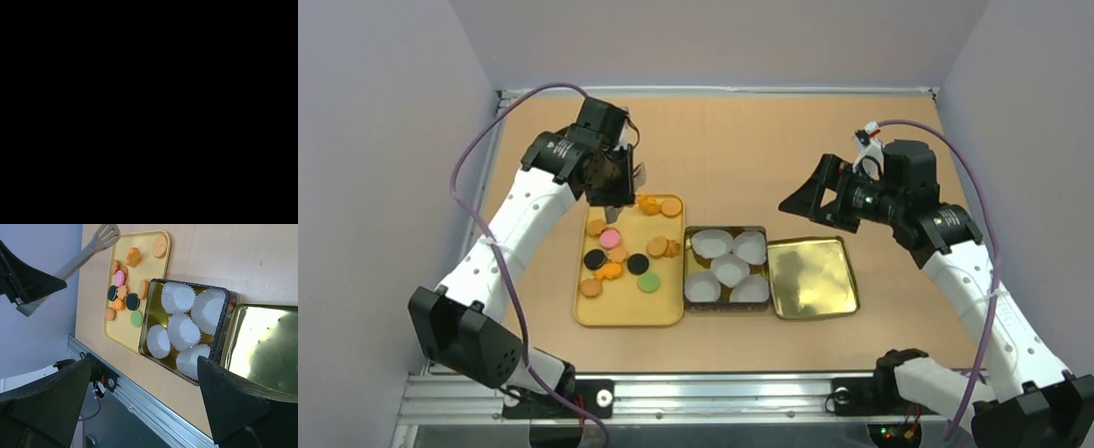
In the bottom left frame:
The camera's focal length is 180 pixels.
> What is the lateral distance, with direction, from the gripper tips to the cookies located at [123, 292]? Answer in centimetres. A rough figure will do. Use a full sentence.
The horizontal offset in the image from the tool tip to the cookies located at [123, 292] is 7 centimetres left.
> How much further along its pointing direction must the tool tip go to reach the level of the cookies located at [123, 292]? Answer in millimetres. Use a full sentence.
Ignoring sideways offset, the cookies located at [123, 292] is ahead of the fingertips along the gripper's pointing direction by 340 millimetres.
